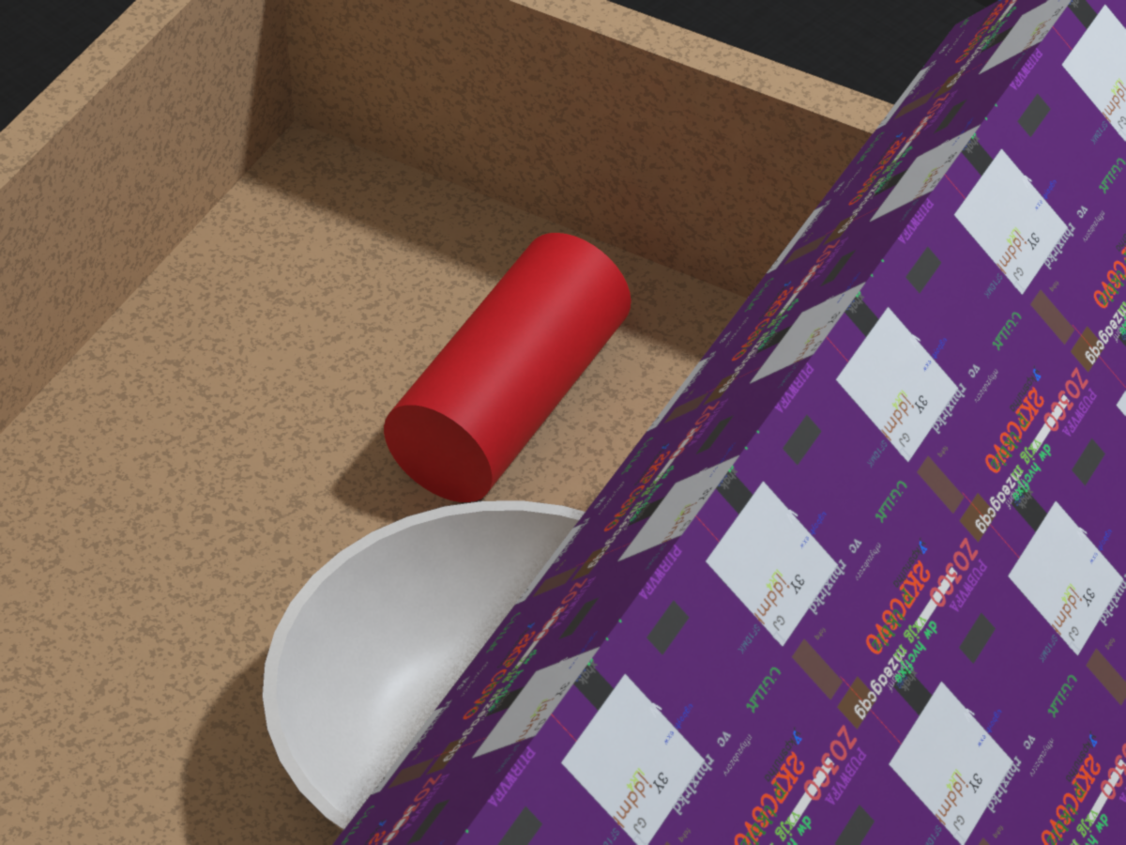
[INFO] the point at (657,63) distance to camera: 0.84 metres.
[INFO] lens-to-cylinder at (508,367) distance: 0.82 metres.
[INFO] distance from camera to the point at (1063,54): 0.68 metres.
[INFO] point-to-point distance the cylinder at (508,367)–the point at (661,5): 0.19 metres.
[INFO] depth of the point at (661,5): 0.97 metres.
